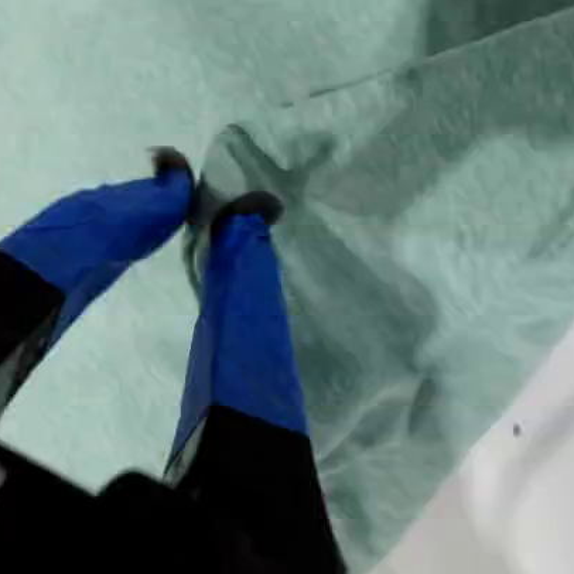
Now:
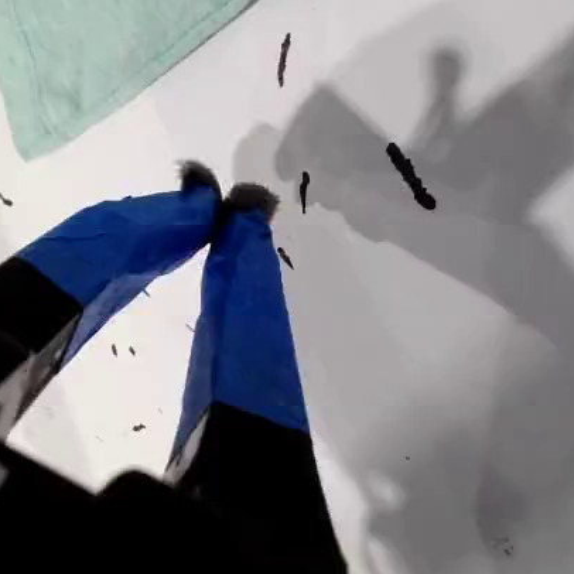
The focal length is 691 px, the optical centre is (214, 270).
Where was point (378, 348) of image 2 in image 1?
out of view
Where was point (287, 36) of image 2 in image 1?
out of view
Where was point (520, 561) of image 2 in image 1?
out of view
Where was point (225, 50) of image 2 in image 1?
out of view
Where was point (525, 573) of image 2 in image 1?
out of view
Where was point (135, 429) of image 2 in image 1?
out of view
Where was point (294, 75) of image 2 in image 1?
out of view
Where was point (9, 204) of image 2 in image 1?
out of view
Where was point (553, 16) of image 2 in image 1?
out of view
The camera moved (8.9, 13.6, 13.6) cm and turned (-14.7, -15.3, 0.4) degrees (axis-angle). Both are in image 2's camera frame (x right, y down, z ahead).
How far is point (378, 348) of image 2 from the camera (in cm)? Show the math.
Same point in image 1: out of view, so can't triangulate
Estimated depth ≈ 15.5 cm
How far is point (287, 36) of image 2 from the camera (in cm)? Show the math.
Same point in image 1: out of view, so can't triangulate
Estimated depth ≈ 15.3 cm
